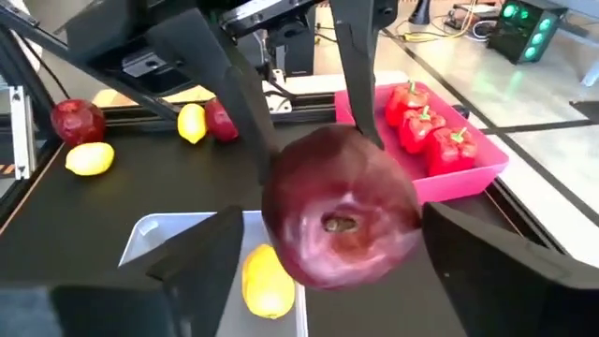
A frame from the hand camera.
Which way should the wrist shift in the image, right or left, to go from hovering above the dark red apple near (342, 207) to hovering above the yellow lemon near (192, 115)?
left

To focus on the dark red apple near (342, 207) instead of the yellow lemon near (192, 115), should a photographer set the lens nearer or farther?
nearer

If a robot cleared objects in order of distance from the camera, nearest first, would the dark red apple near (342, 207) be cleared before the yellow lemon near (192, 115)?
yes

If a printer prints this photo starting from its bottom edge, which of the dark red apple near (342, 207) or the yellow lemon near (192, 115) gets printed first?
the dark red apple

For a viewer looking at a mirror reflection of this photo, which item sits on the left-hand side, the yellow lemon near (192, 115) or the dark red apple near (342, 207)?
the dark red apple

